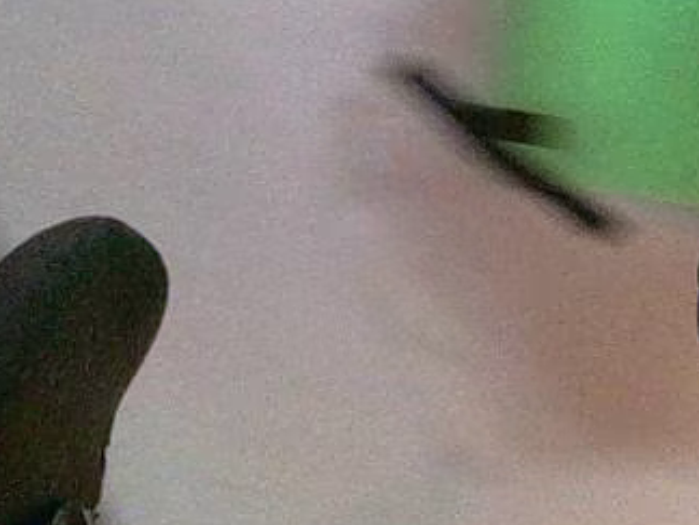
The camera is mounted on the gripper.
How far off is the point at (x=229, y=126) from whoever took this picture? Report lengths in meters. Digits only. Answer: 0.445
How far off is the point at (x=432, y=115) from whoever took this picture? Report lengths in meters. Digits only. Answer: 0.396
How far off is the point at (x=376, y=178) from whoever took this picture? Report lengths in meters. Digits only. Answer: 0.435
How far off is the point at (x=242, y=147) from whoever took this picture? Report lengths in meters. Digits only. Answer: 0.453
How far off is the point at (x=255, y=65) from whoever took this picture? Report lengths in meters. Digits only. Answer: 0.414
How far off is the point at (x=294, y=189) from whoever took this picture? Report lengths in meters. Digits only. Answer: 0.459
